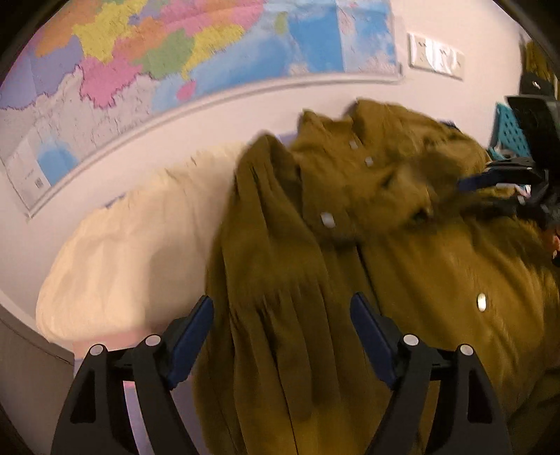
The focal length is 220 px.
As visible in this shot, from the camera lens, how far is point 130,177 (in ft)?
1.145

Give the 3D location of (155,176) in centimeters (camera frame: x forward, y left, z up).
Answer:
(27.8, 18.8, 10.0)

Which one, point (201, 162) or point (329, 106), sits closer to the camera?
point (201, 162)

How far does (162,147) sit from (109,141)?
0.371 feet

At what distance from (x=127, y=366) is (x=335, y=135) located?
385 millimetres

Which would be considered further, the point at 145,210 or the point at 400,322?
the point at 145,210

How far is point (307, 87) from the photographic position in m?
0.320

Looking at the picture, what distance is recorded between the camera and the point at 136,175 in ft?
1.151

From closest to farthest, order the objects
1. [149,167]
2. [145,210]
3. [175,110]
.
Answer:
1. [145,210]
2. [175,110]
3. [149,167]

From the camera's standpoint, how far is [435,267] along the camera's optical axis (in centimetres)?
16.8

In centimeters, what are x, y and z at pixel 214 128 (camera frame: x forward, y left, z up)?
(34.1, 11.9, 20.6)

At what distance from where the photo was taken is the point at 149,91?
24.2 centimetres

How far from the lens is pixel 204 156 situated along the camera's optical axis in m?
0.269

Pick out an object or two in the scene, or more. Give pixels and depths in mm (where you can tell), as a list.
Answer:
- olive garment [385,245]
- cream pillow [133,252]: 210 mm
- wall map [168,56]

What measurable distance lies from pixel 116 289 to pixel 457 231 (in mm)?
398

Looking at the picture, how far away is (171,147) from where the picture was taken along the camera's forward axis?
0.338m

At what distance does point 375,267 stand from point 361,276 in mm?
18

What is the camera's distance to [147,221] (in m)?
0.222
